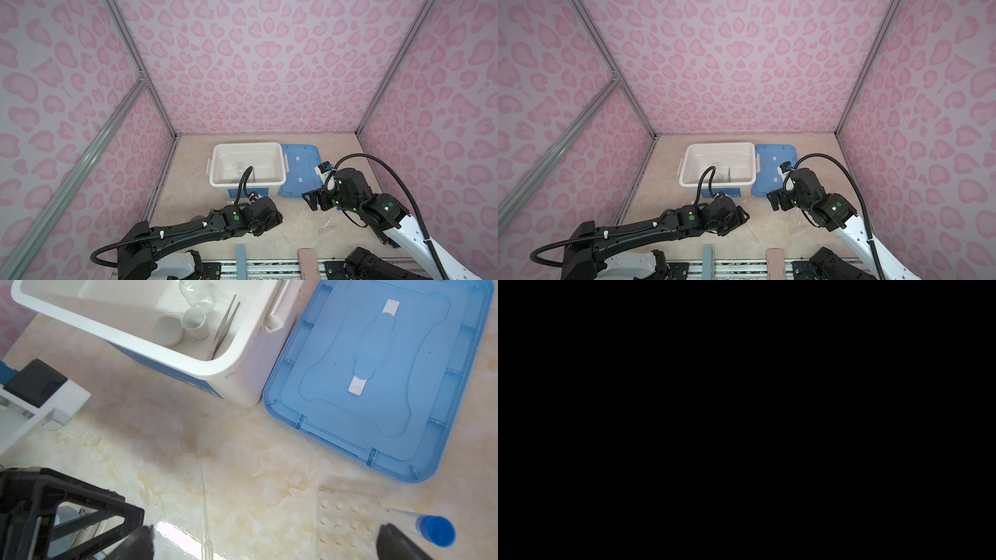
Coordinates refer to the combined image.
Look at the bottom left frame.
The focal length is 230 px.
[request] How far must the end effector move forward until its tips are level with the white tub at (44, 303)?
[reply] Roughly 0.222 m ahead of the tips.
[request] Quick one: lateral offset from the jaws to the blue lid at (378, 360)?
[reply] Should be 0.175 m to the right.
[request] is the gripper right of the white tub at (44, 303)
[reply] yes
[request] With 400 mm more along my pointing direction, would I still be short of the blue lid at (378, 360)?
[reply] no
